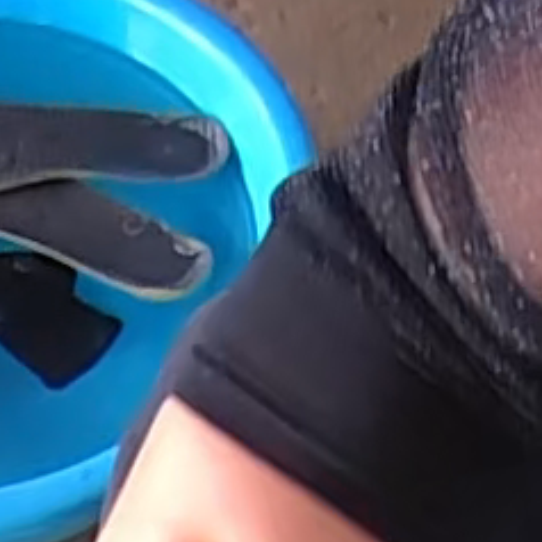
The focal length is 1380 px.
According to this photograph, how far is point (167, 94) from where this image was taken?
0.96m

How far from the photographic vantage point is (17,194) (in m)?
0.90

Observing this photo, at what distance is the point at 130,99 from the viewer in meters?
0.97

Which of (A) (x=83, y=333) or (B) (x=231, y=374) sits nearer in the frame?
(B) (x=231, y=374)

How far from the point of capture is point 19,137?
0.93 metres

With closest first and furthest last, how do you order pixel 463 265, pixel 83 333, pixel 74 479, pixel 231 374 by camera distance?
pixel 463 265 → pixel 231 374 → pixel 74 479 → pixel 83 333

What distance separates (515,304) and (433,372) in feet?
0.10

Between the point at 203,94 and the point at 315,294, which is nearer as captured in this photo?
the point at 315,294

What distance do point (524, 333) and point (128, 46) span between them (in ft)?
2.27

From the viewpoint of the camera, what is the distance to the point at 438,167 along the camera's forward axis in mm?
312

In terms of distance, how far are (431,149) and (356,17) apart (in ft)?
3.22

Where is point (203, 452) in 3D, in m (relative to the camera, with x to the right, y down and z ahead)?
(-0.016, 0.042, 0.325)

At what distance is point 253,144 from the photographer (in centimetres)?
90.2

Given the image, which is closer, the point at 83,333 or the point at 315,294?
the point at 315,294

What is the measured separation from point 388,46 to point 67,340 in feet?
1.66

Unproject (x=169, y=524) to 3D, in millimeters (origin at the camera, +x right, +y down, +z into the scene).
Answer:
(-24, 59, 323)

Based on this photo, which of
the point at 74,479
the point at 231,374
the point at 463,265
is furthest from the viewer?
the point at 74,479

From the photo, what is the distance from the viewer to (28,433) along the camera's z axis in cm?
91.5

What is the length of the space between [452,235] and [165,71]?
0.67 m

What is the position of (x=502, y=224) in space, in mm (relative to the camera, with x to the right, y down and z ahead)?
(49, -10, 300)

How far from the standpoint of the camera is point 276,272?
0.34 meters

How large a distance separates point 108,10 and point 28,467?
1.075ft

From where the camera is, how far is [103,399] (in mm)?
930
